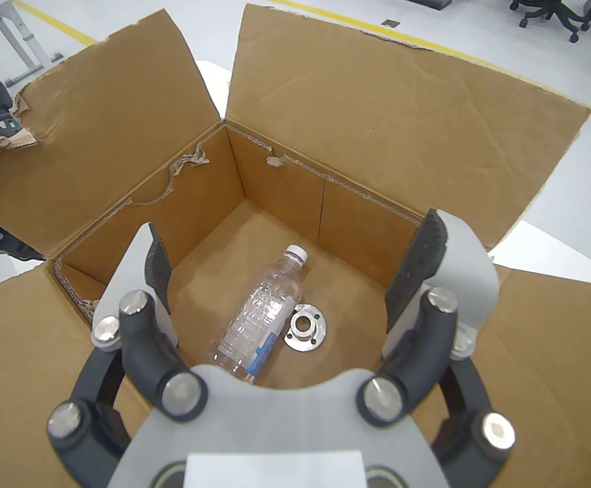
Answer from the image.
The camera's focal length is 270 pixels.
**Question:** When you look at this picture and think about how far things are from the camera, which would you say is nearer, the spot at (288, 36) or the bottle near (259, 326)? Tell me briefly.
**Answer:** The spot at (288, 36) is closer.

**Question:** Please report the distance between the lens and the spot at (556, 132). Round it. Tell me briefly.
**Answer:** It's 16 centimeters away.

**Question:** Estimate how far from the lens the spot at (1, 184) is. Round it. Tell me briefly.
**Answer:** I'd estimate 18 centimeters.

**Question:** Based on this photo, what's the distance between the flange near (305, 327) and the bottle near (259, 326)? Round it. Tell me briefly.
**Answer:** 7 centimeters

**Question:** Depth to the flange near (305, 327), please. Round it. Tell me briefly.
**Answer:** I'd estimate 35 centimeters.

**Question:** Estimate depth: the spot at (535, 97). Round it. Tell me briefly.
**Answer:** Approximately 16 centimeters.

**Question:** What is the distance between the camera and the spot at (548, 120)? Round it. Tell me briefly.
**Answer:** 16 centimeters or so.

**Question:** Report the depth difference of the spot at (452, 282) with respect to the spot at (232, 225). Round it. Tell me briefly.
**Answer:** -33 centimeters.

